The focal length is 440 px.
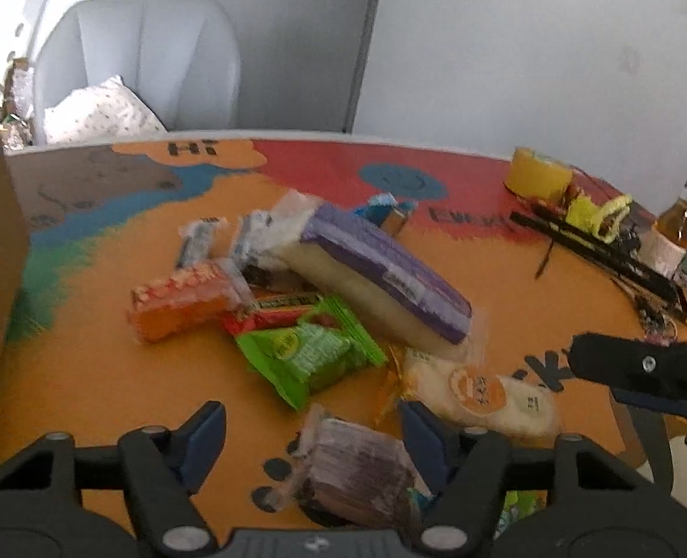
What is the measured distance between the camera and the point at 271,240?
0.229 metres

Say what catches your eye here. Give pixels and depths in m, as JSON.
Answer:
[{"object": "grey chair", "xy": [143, 70], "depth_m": 0.868}, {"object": "long purple-topped cake pack", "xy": [380, 276], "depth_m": 0.229}, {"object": "green packet", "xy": [309, 347], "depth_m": 0.201}, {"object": "orange packet", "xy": [181, 306], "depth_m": 0.211}, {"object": "brown-purple wrapped snack", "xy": [356, 471], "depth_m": 0.154}]

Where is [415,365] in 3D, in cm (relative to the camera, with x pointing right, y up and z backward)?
(3.4, -4.0, -20.3)

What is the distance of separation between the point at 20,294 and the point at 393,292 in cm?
22.5

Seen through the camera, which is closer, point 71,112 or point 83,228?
point 83,228

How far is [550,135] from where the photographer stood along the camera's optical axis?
0.953 meters

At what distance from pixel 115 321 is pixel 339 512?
15.9 cm

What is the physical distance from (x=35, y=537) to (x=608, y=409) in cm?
29.7

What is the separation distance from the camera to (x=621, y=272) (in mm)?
376

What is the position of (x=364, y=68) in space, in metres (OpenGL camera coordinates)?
(0.108, 0.991, -1.909)

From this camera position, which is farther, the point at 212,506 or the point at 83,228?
the point at 83,228

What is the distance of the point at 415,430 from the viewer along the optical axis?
0.397 feet

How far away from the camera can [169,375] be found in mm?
201

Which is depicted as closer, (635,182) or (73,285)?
(73,285)

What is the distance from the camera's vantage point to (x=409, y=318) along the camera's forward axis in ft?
0.760

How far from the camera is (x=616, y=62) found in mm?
723

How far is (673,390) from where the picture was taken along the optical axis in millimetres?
113

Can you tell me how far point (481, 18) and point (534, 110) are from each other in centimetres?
38.5
